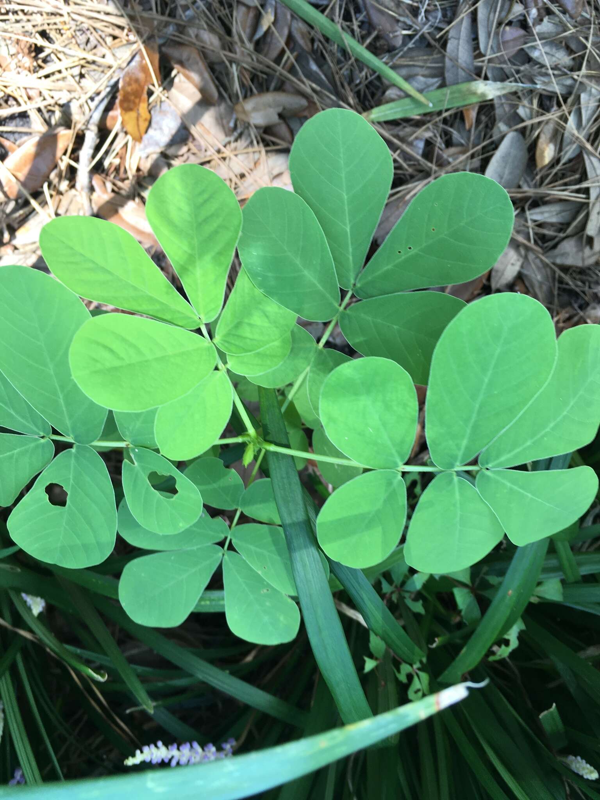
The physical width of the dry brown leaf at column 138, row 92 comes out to 1.1 cm.
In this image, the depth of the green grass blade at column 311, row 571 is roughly 13.5 cm.
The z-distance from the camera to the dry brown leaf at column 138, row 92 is 24.2 cm.
